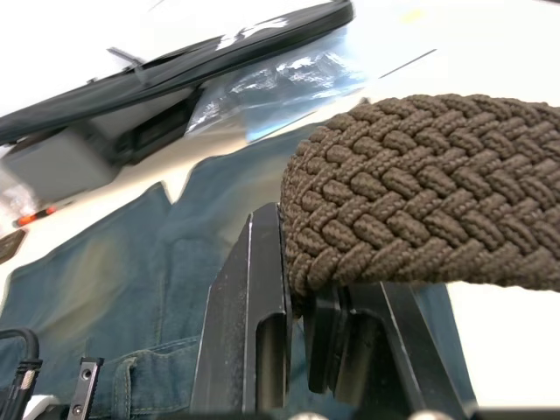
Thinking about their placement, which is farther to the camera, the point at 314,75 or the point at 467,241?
the point at 314,75

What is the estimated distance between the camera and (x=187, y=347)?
0.286 m

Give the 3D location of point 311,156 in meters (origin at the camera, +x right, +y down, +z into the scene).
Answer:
(0.006, -0.011, 0.073)

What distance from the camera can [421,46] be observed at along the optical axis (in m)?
0.471

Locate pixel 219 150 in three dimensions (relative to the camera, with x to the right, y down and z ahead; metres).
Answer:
(-0.096, -0.089, 0.535)

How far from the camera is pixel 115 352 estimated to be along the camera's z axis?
1.064ft

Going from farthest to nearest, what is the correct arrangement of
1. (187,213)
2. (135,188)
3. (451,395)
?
1. (135,188)
2. (187,213)
3. (451,395)

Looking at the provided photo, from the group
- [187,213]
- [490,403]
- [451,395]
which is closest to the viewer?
[451,395]

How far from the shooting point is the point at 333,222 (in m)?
0.062

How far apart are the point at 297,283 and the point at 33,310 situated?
0.517 m

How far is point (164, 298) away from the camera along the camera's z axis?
1.133 feet

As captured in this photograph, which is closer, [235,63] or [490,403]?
[490,403]

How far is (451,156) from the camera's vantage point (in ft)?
0.201

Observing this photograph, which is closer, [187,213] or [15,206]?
[187,213]

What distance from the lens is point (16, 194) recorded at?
2.161ft

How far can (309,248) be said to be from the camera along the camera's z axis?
63 mm

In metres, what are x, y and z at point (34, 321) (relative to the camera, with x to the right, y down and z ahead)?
(-0.310, 0.145, 0.424)

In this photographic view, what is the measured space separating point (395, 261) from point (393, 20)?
20.16 inches

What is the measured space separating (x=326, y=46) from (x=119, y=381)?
485 mm

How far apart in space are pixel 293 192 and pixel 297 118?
17.97 inches

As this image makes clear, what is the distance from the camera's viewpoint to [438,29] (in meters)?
0.456

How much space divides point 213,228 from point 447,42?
400mm

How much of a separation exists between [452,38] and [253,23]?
0.294 meters
